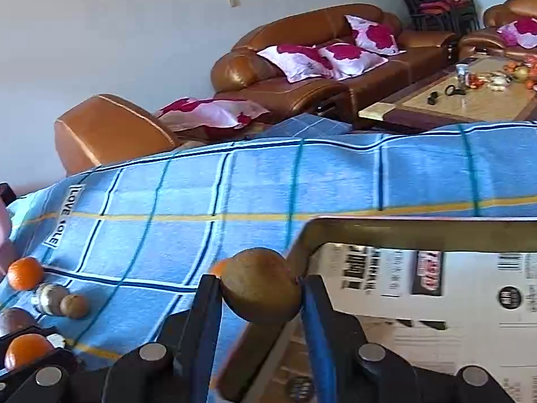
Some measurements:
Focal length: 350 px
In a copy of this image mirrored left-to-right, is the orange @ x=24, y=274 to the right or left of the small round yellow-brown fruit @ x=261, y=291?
right
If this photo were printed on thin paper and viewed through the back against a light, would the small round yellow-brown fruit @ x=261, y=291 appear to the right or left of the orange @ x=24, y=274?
left
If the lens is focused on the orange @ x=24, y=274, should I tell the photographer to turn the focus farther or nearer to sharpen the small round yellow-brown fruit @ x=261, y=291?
nearer
